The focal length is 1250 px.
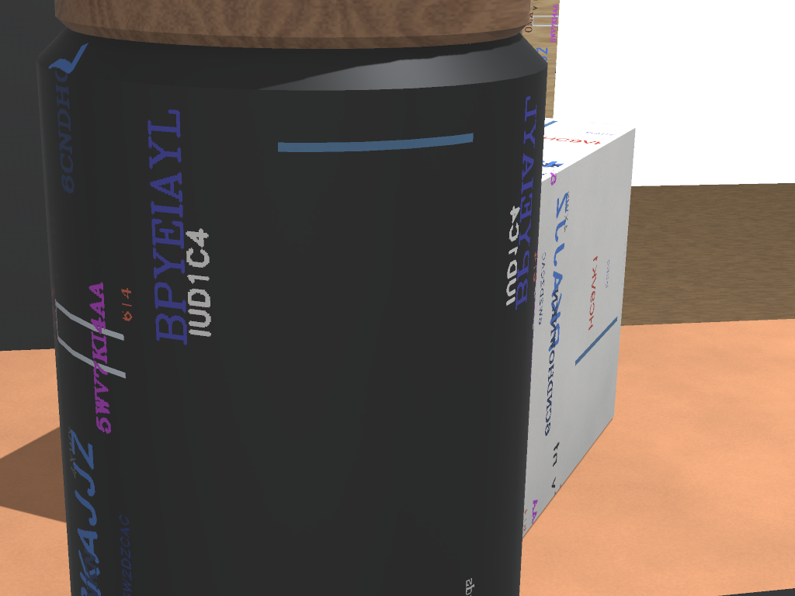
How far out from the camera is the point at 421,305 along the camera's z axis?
0.190 metres

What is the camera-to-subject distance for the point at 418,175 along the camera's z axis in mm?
183

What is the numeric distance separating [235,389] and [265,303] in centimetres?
1.5

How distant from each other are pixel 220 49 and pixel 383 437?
6.4 centimetres

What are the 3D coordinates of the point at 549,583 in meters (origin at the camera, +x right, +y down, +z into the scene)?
(0.035, 0.066, 0.289)

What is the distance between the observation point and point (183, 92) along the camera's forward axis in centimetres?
17.6

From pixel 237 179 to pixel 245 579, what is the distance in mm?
64

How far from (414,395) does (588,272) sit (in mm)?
148

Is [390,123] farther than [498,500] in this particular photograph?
No

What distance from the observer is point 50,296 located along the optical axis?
1.876 metres

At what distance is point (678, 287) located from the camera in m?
3.593

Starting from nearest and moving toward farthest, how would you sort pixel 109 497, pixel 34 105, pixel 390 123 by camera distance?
pixel 390 123 < pixel 109 497 < pixel 34 105

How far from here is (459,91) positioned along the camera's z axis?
18.4 centimetres

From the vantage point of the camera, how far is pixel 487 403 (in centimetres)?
20.5

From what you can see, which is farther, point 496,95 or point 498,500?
point 498,500

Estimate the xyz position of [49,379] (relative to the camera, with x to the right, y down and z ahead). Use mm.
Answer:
(-114, 27, 409)

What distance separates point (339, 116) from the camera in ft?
0.579

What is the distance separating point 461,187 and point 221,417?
5.1 centimetres

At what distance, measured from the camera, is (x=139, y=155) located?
18.2cm

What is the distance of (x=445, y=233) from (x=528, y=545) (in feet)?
0.458

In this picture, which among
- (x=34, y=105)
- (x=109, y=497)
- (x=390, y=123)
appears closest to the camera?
(x=390, y=123)

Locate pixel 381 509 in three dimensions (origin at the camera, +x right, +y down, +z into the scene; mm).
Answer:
(-3, 33, 197)

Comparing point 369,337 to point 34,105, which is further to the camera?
point 34,105
